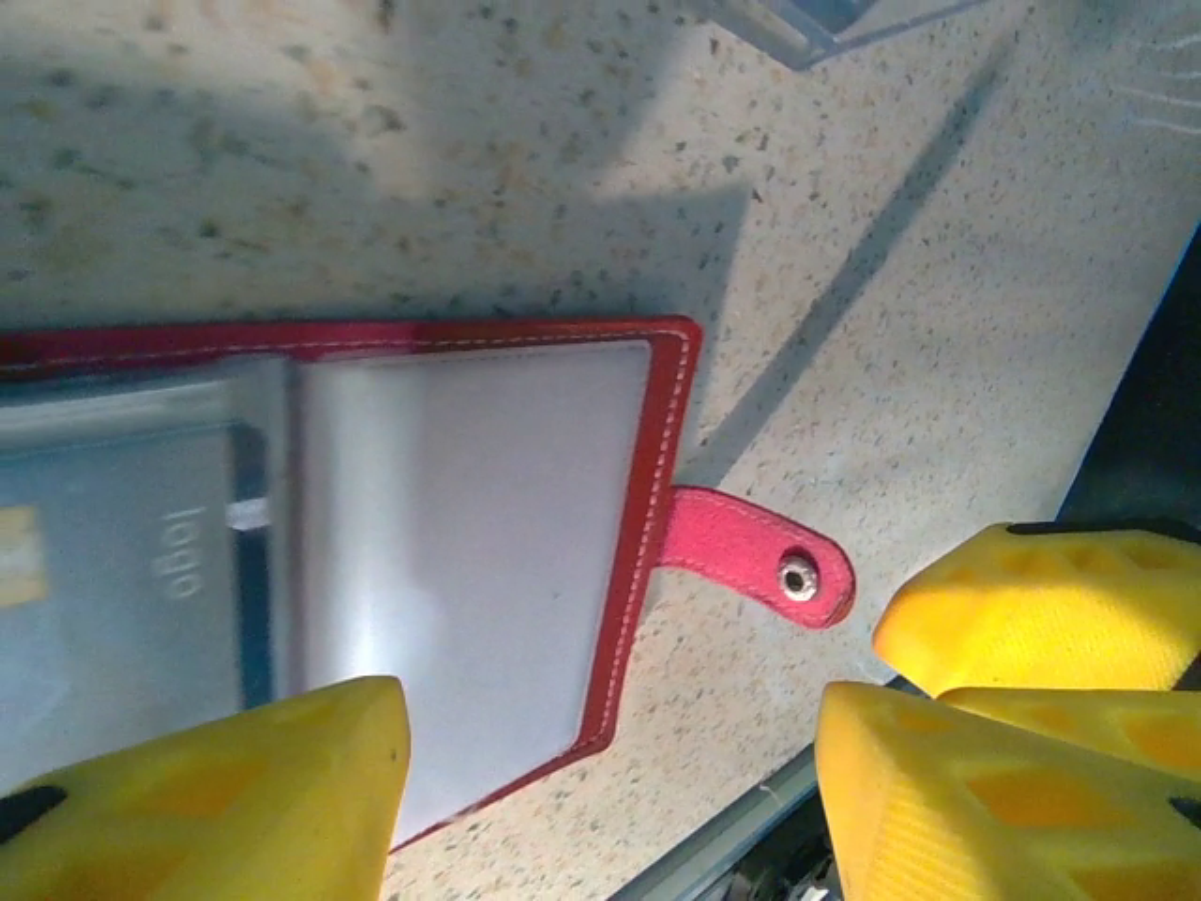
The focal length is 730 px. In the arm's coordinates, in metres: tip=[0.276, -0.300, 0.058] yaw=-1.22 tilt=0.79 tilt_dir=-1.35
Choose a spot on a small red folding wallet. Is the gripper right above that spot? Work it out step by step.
Small red folding wallet: at (477, 505)
Spot straight below the gripper: (438, 569)
Offset right in the picture ≈ 0.008 m
Offset up in the picture ≈ 0.009 m
Picture right, in the arm's axes = (cos(yaw), sin(yaw)) = (cos(-1.22), sin(-1.22)) = (0.344, -0.939)
Picture up, in the arm's axes = (-sin(yaw), cos(yaw)) = (0.939, 0.344)
Move = offset right · picture right + offset up · picture up = 0.008 · (0.344, -0.939) + 0.009 · (0.939, 0.344) = (0.011, -0.004) m
Target = tip + move = (0.276, -0.300) + (0.011, -0.004) = (0.287, -0.304) m
Distance to move = √(0.011² + (-0.004)²) = 0.012 m
Lined up (within 0.02 m)? 0.012 < 0.02, so yes
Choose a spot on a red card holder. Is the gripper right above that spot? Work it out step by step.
Red card holder: at (710, 534)
Spot straight below the gripper: (438, 569)
Offset right in the picture ≈ 0.066 m
Offset up in the picture ≈ -0.026 m (measured parallel to the ground, though from here the point appears above the landing spot)
Picture right, in the arm's axes = (cos(yaw), sin(yaw)) = (cos(-1.22), sin(-1.22)) = (0.344, -0.939)
Picture up, in the arm's axes = (-sin(yaw), cos(yaw)) = (0.939, 0.344)
Move = offset right · picture right + offset up · picture up = 0.066 · (0.344, -0.939) + (-0.026) · (0.939, 0.344) = (-0.002, -0.071) m
Target = tip + move = (0.276, -0.300) + (-0.002, -0.071) = (0.274, -0.371) m
Distance to move = √((-0.002)² + (-0.071)²) = 0.071 m
Lined up (within 0.02 m)? 0.071 ≥ 0.02, so no
